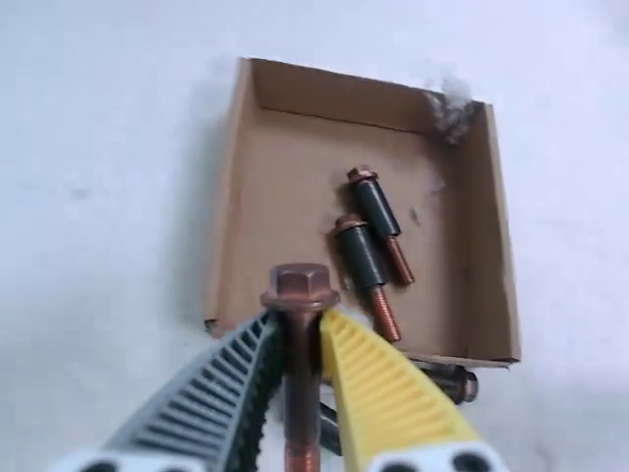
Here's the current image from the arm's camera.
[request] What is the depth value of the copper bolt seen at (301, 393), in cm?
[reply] 11.9 cm.
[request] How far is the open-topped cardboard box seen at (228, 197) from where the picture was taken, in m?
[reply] 0.255 m.
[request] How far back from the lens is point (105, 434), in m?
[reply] 0.227 m.
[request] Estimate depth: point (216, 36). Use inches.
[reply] 12.8 in.
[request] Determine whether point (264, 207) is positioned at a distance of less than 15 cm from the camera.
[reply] Nope.
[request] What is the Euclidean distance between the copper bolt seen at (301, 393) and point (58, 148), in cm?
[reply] 23.5 cm.
